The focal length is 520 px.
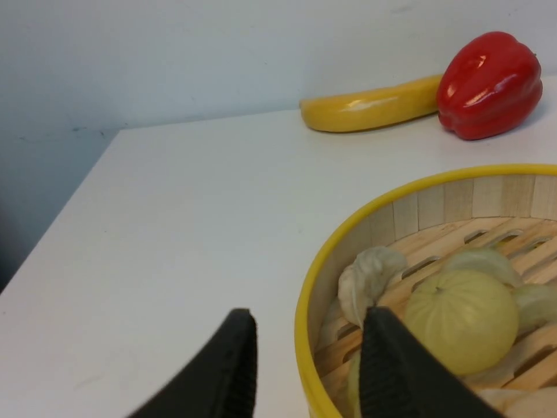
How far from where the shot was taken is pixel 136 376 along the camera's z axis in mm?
311

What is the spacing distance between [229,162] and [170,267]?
14.7 centimetres

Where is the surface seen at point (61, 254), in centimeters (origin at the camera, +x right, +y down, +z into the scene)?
(-17.3, 3.7, 42.7)

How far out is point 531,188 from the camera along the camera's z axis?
0.327 meters

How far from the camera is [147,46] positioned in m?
0.555

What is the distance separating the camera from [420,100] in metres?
0.479

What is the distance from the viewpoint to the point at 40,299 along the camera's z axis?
387 millimetres

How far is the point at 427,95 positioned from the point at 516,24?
11.6 centimetres

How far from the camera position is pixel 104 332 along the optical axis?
346mm

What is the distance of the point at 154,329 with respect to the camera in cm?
34.0

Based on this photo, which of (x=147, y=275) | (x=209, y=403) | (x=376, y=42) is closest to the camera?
(x=209, y=403)

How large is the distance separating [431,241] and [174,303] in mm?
175

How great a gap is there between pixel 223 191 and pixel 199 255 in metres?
0.086

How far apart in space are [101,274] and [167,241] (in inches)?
2.11

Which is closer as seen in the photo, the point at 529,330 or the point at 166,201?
the point at 529,330

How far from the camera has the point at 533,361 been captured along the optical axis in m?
0.253

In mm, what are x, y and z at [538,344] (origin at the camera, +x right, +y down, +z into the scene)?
(131, 69, 260)

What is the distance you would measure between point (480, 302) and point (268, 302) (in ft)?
0.470

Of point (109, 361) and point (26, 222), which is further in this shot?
point (26, 222)

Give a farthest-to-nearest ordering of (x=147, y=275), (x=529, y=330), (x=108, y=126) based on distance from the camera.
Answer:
1. (x=108, y=126)
2. (x=147, y=275)
3. (x=529, y=330)

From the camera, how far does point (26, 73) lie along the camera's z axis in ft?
1.942

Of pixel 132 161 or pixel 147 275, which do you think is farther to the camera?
pixel 132 161

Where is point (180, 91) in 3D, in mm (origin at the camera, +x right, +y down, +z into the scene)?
(-108, -129, 582)
